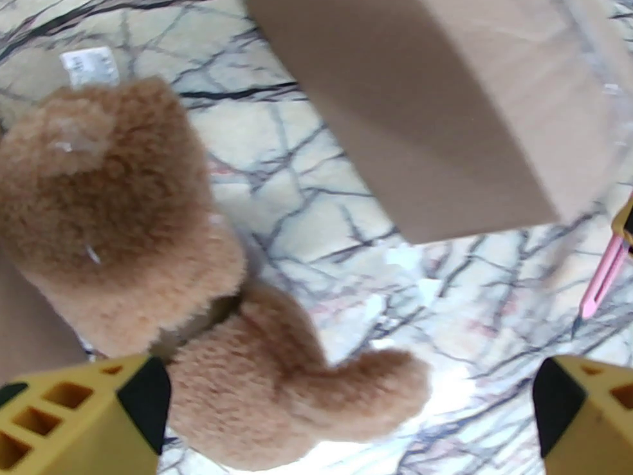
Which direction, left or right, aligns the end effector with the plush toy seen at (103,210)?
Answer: left
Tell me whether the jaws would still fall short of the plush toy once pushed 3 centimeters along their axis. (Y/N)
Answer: Y.
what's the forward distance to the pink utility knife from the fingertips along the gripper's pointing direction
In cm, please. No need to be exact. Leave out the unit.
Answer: 17
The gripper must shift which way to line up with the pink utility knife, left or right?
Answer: right
